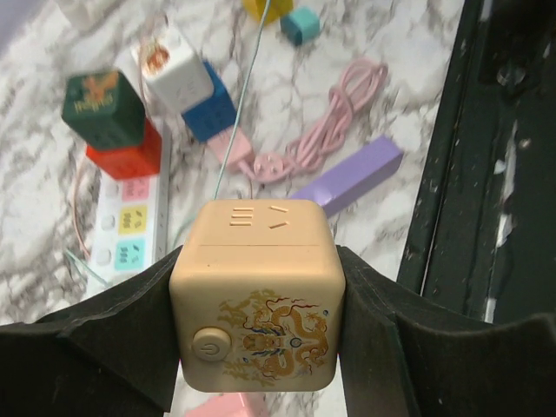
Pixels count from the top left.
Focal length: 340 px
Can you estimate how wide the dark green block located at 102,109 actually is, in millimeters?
I'd put it at 75 mm.
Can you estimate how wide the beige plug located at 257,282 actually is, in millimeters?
I'd put it at 53 mm.
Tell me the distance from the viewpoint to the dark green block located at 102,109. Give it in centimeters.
Depth: 31.0 cm.
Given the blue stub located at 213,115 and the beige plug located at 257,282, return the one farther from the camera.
The blue stub is further.
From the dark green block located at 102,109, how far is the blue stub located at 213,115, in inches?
Around 4.8 in.
